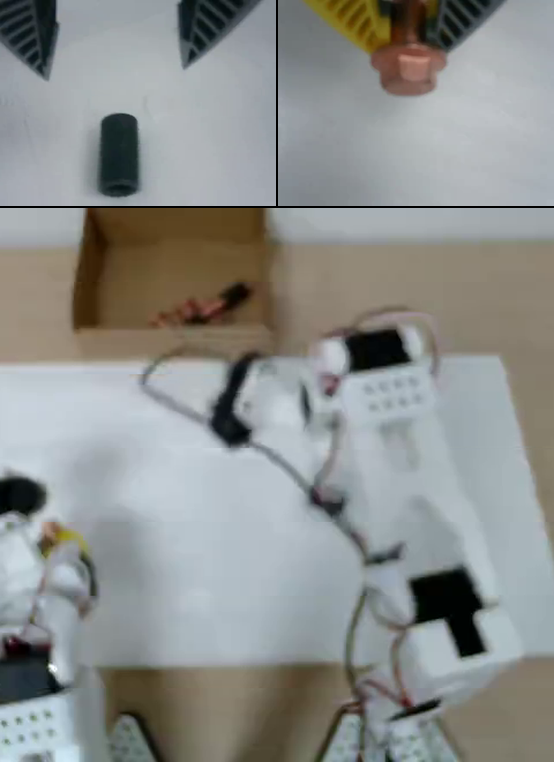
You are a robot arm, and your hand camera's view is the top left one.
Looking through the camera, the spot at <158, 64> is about one hundred ninety-two millimetres away.
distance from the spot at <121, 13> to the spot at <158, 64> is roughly fifty-seven millimetres
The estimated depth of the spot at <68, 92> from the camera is two hundred fourteen millimetres.
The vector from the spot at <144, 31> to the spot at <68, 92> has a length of one hundred four millimetres.
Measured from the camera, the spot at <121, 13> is one hundred seventy-two millimetres away.
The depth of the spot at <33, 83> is two hundred eleven millimetres.
